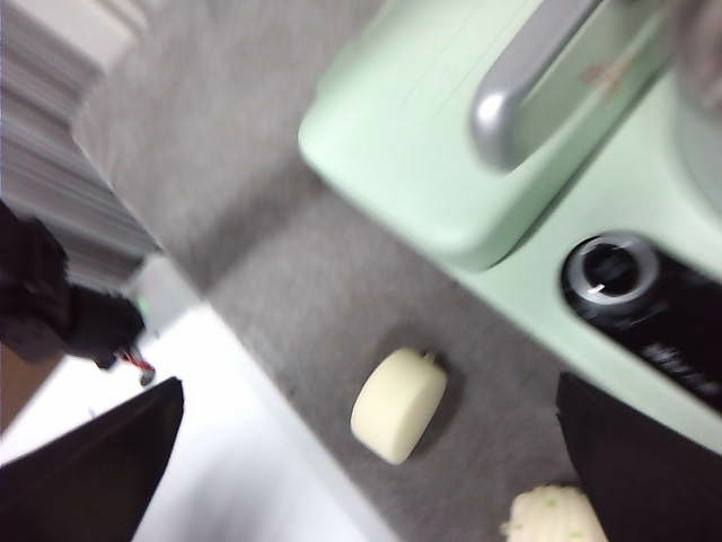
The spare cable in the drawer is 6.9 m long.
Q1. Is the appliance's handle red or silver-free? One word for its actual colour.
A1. Silver

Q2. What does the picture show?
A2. A pale green appliance with a silver handle and a dial sits on a grey mat near two cream-coloured objects, with black gripper jaws at the edges.

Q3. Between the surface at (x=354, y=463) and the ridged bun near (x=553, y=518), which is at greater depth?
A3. surface at (x=354, y=463)

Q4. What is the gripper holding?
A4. Nothing

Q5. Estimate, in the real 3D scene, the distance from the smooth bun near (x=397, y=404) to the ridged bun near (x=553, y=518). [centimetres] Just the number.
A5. 9.5

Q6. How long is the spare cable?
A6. The spare cable is 6.9 m long.

